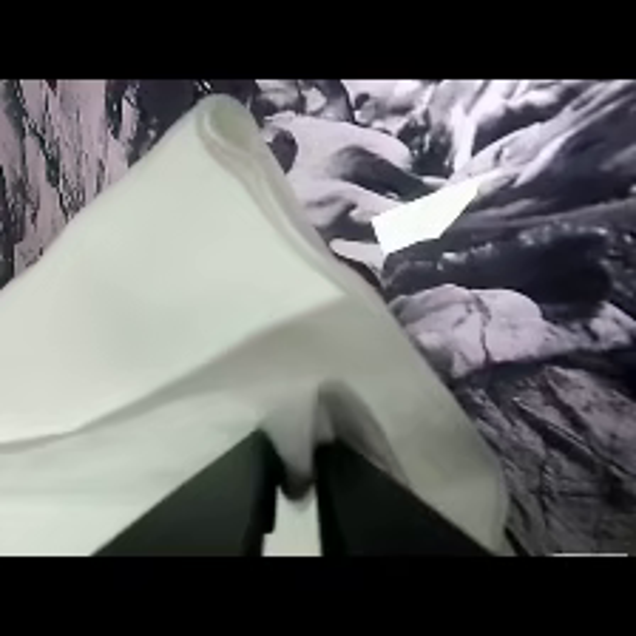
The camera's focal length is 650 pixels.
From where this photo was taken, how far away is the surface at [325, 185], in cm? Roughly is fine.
Somewhere near 18 cm.

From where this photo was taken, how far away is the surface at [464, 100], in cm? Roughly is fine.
Somewhere near 15 cm.

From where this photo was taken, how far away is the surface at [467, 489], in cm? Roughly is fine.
Somewhere near 20 cm.

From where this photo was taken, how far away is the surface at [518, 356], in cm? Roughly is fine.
Somewhere near 17 cm.

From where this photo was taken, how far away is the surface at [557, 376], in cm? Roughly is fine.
Somewhere near 17 cm.

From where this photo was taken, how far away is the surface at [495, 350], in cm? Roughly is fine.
Somewhere near 18 cm.

